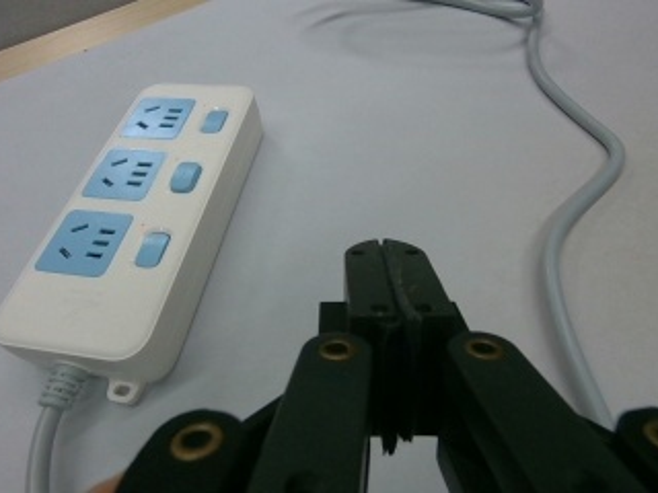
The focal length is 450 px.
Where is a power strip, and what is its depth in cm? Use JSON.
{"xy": [95, 313], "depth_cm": 17.9}
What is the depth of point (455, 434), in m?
0.072
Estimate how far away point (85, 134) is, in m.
0.289
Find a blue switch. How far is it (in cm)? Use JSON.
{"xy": [155, 241], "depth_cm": 19.6}
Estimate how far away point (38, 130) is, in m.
0.295
